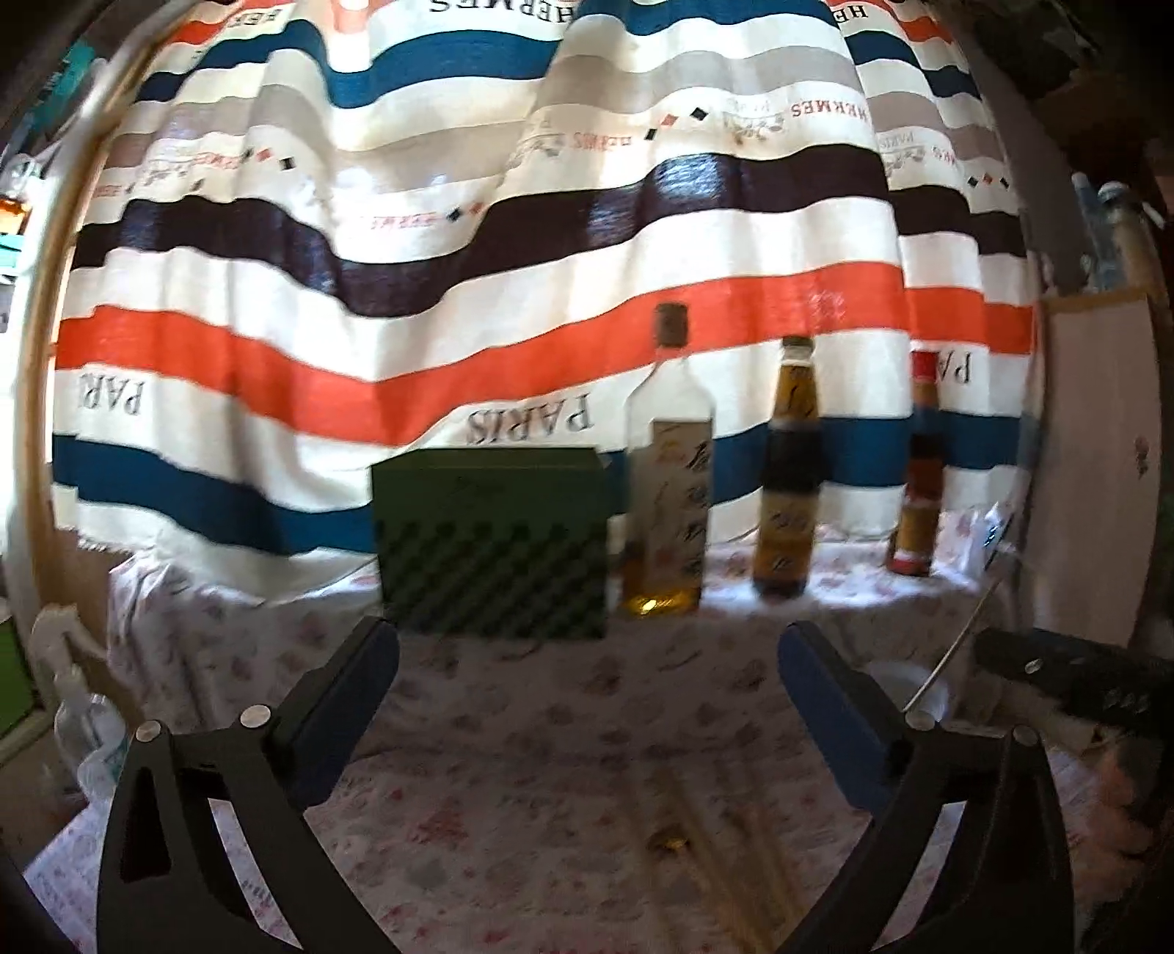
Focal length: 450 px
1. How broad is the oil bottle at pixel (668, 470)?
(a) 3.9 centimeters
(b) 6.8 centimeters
(b) 6.8 centimeters
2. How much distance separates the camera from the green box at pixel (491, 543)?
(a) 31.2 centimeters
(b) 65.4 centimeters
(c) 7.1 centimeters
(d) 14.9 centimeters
(a) 31.2 centimeters
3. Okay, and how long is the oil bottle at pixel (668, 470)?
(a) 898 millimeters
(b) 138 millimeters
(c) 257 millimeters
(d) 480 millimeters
(c) 257 millimeters
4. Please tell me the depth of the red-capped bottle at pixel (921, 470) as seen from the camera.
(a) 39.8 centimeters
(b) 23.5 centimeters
(a) 39.8 centimeters
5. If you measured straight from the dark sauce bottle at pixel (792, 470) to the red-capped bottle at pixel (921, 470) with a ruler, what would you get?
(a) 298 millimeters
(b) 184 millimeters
(b) 184 millimeters
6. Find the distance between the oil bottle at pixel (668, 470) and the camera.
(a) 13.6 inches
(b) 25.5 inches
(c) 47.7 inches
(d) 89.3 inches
(a) 13.6 inches
